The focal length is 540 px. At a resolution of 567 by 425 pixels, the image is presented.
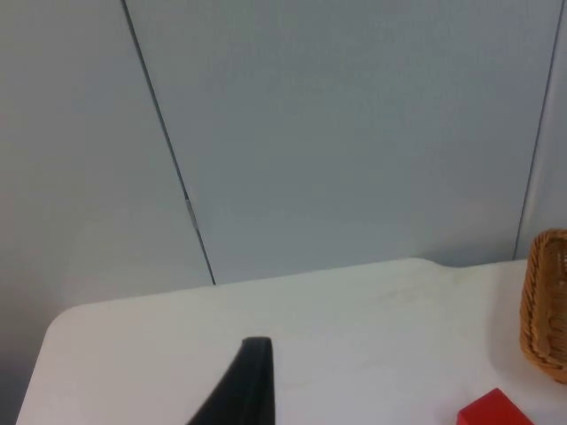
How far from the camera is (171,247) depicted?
663mm

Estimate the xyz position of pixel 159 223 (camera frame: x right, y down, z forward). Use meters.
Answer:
(-0.149, 0.001, 0.636)

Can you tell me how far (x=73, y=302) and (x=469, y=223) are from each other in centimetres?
51.8

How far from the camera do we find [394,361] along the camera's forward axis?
0.596 m

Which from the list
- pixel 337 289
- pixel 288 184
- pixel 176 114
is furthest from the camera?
pixel 337 289

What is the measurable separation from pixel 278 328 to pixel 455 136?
29.8cm

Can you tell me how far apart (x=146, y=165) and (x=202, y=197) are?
72 mm

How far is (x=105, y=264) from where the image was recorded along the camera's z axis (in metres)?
0.672

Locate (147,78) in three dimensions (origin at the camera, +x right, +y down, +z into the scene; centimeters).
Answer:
(-13.1, -13.5, 51.3)

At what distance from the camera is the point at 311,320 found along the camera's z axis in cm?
65.6

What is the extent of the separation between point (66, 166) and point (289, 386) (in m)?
0.332

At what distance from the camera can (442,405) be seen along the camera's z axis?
1.806 feet

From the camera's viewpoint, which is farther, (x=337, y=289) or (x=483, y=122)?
(x=337, y=289)

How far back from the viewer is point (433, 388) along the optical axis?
0.567 m

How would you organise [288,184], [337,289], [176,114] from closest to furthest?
[176,114], [288,184], [337,289]

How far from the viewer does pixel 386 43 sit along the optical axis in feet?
1.672

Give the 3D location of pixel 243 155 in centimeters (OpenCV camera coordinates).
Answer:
(-4.7, -7.2, 58.1)

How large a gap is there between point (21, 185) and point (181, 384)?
0.275 meters

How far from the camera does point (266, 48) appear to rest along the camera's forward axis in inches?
19.77

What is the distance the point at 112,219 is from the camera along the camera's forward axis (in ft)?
2.049

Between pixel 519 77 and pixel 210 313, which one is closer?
pixel 519 77

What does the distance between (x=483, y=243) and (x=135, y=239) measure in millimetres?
438
